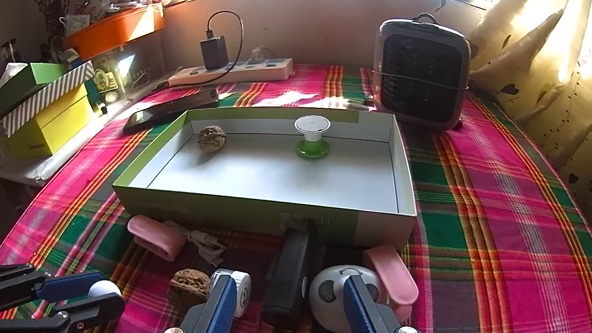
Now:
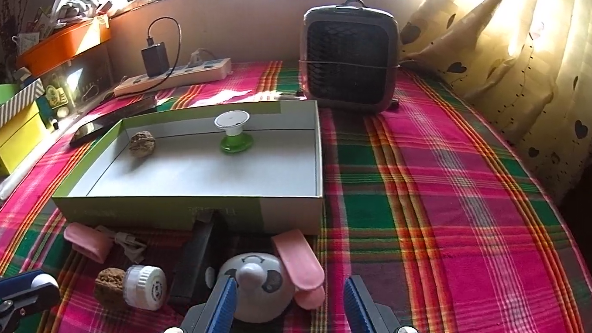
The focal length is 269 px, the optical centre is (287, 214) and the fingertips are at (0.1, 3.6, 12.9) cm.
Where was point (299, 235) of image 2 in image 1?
[392, 250]
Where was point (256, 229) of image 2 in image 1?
[344, 241]
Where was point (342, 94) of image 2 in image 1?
[413, 110]
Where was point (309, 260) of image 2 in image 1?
[404, 276]
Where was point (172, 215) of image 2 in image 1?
[255, 218]
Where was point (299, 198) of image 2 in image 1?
[396, 214]
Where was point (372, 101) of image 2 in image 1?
[441, 119]
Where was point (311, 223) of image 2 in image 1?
[400, 239]
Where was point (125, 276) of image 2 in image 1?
[210, 281]
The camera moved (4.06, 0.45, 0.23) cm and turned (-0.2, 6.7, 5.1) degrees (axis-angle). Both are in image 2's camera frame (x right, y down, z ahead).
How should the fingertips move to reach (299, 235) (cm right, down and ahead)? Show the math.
In image 1: (392, 250)
Lens distortion: too large to triangulate
Depth ≈ 16.0 cm
Right of the camera = (x - centre x) * depth / focal length = (299 - 287) * 16.0 / 269 = 0.7 cm
Down from the camera = (y - centre y) * depth / focal length = (235 - 214) * 16.0 / 269 = 1.2 cm
From the fingertips = (right, down, depth) - fingertips = (0.7, 1.2, 16.0) - (0.1, 3.6, 12.9) = (0.6, -2.4, 3.1) cm
Is that point where the fingertips would close? no
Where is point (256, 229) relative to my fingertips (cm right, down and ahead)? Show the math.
In image 1: (344, 241)
Lens distortion: small
Without the rotation = (344, 241) rotated by (0.2, -6.7, -5.1) degrees = (314, 236)
Disparity in x = 314 - 256 = 58 px
Pixels from centre = 314 - 287 = 27 px
Depth = (focal length * move right - pixels from centre * move ahead) / disparity = (269 * 4.06 - 27 * 0.23) / 58 = (1092.14 - 6.21) / 58 = 1085.93 / 58 = 18.7 cm
Right of the camera = (x - centre x) * depth / focal length = (256 - 287) * 18.7 / 269 = -2.2 cm
Down from the camera = (y - centre y) * depth / focal length = (229 - 214) * 18.7 / 269 = 1.0 cm
From the fingertips = (right, down, depth) - fingertips = (-2.2, 1.0, 18.7) - (0.1, 3.6, 12.9) = (-2.3, -2.6, 5.8) cm
Is that point where the fingertips would close? no
